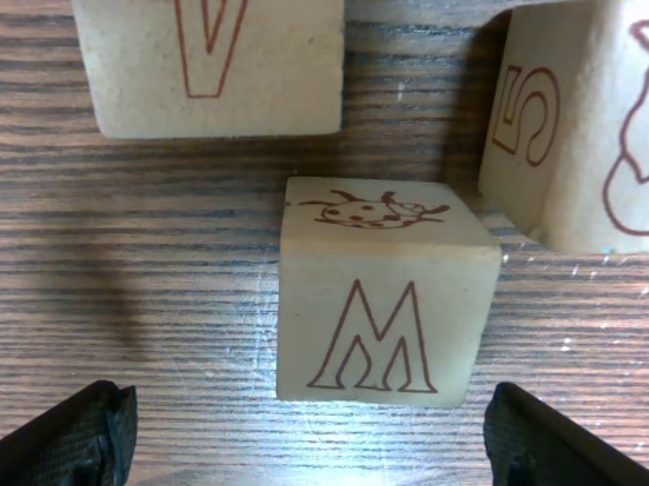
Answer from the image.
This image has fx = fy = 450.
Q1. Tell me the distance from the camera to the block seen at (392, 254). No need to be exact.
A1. Around 62 mm.

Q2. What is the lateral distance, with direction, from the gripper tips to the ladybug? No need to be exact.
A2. Probably 15 mm right.

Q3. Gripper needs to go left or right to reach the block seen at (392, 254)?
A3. Right for the block seen at (392, 254).

